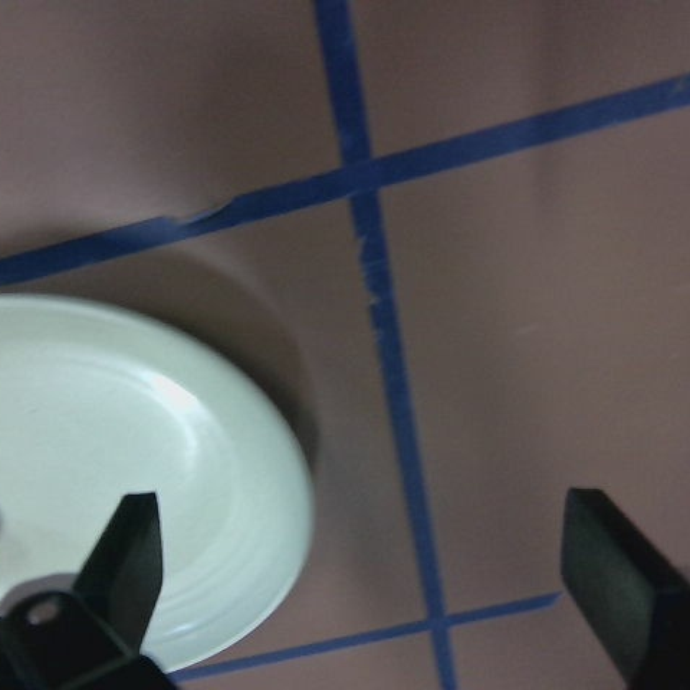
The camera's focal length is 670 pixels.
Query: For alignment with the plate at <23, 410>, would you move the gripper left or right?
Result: left
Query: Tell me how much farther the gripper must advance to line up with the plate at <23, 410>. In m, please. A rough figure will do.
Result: ~0.08m
